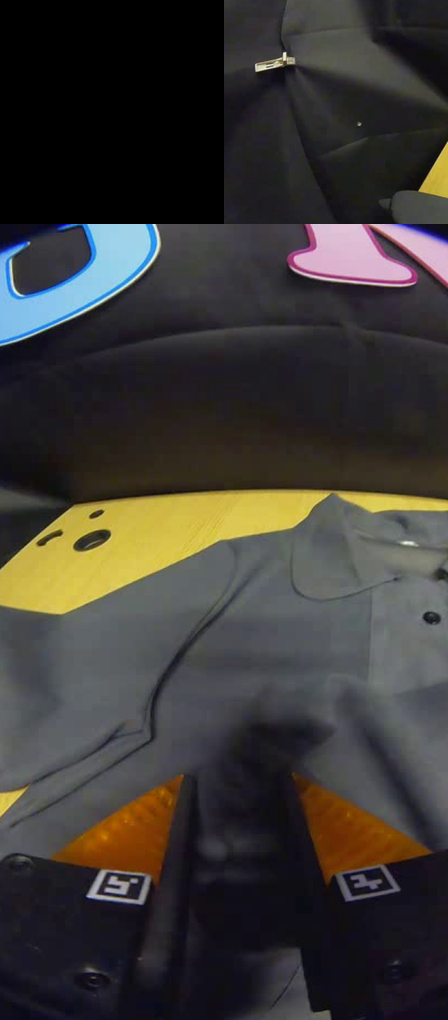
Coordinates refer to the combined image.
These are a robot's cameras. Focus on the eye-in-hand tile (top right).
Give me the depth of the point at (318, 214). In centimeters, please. 52.2 cm
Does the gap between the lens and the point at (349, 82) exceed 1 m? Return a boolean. false
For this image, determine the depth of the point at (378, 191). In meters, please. 0.583 m
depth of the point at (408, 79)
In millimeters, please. 555 mm
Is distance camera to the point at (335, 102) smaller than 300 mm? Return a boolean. false
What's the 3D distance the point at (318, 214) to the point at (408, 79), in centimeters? 47.2 cm
